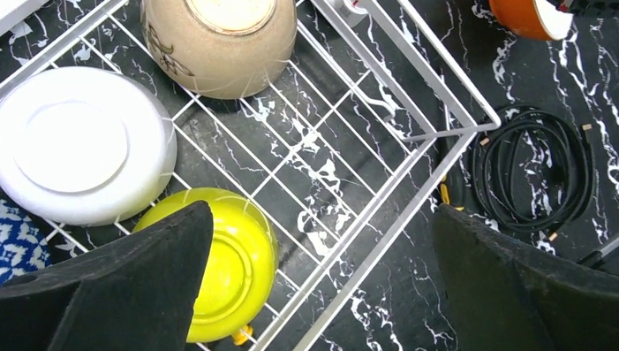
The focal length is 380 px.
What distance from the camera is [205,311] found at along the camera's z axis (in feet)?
0.822

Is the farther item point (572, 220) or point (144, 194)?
point (572, 220)

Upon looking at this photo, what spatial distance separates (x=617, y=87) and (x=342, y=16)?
1.360ft

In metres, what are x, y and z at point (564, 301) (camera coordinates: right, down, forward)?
(0.046, 0.022, 0.066)

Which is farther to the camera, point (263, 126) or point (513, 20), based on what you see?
point (513, 20)

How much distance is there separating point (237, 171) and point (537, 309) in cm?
29.7

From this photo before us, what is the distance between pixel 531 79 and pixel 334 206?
29.6 cm

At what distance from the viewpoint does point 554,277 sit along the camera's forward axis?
0.242 ft

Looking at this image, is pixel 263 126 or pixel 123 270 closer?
pixel 123 270

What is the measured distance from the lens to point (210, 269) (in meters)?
0.250

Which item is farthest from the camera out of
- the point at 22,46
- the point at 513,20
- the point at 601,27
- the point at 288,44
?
the point at 601,27

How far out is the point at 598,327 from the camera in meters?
0.058

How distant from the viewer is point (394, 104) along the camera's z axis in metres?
0.395

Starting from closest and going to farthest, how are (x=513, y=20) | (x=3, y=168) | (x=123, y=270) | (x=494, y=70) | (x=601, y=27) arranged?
(x=123, y=270) < (x=3, y=168) < (x=513, y=20) < (x=494, y=70) < (x=601, y=27)

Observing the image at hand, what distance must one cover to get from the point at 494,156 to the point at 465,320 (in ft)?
1.190

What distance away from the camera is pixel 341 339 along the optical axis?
14.84 inches

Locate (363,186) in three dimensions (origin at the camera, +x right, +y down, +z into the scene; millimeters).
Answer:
(55, 11, 384)

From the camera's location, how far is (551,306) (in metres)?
0.070

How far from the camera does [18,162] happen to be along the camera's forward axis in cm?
21.8

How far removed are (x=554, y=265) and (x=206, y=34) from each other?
0.225m

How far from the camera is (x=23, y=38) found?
0.993 ft

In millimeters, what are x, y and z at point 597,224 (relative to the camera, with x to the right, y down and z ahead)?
(375, 63, 477)

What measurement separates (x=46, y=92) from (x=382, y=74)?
9.70 inches
